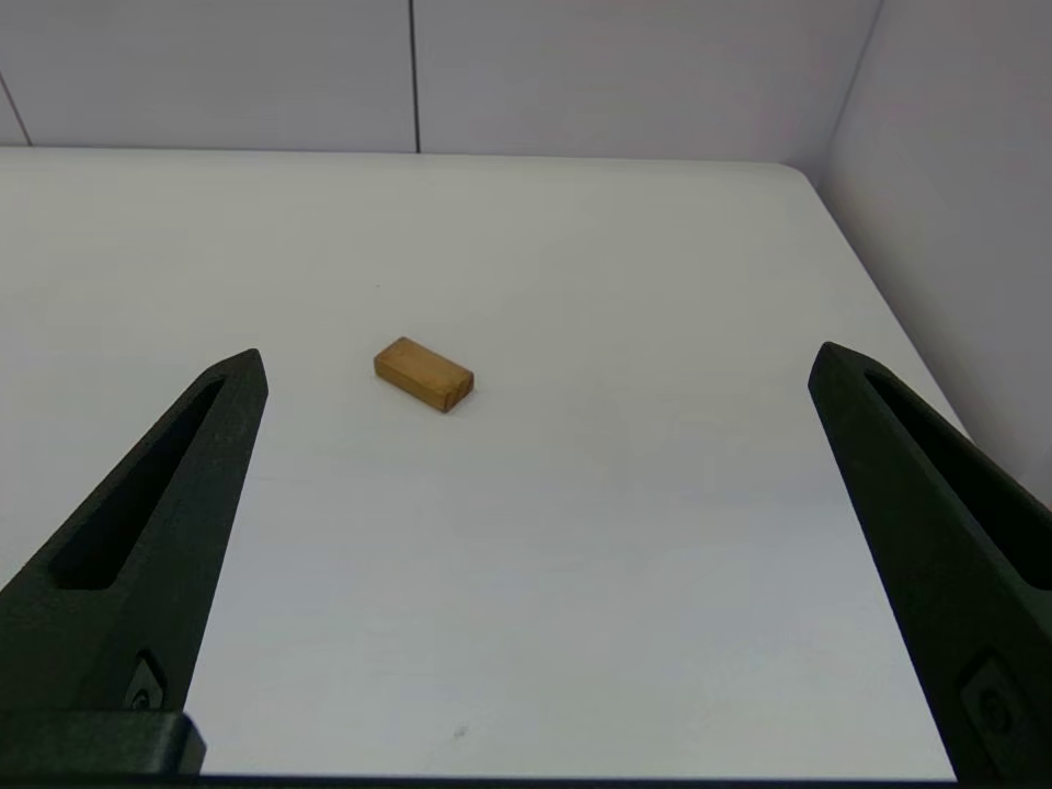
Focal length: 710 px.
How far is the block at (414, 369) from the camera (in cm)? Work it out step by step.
Real span ≈ 6.0 cm
Edge pixels: (382, 352), (465, 396)
Apparent span = sqrt((465 - 382)^2 + (396 - 352)^2) = 94 px
Depth = focal length * real span / apparent span = 710 * 6.0 / 94 = 45.3 cm
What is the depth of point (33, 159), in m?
0.699
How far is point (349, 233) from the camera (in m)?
0.592
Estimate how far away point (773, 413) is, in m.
0.432
